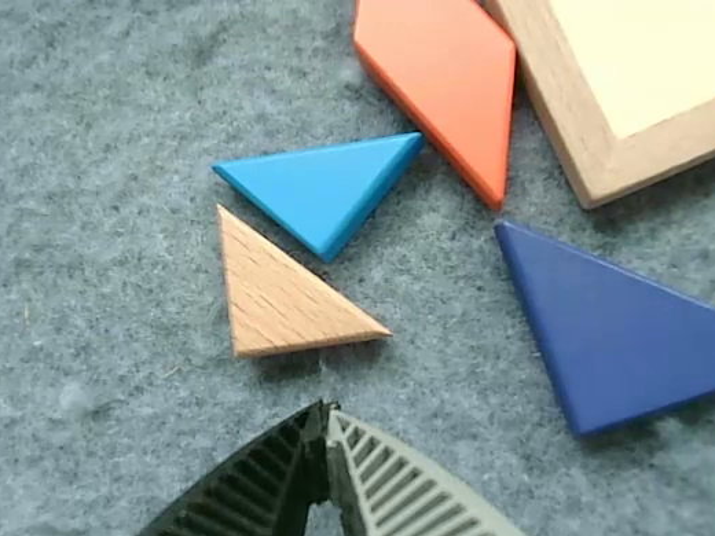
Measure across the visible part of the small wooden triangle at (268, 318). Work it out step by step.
Actual size: about 2.4 cm
Opposite edges: (240, 357), (306, 268)
Size in pixels = sqrt((306 - 240)^2 + (357 - 268)^2) = 111 px
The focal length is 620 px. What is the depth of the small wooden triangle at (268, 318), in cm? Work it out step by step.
Distance from the camera = focal length * actual size / size in pixels = 620 * 2.4 / 111 = 13.4 cm
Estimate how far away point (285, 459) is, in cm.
11.3
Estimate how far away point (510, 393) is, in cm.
13.3
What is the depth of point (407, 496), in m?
0.096
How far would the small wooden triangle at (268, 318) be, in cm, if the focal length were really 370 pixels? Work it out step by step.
Distance from the camera = focal length * actual size / size in pixels = 370 * 2.4 / 111 = 8.0 cm
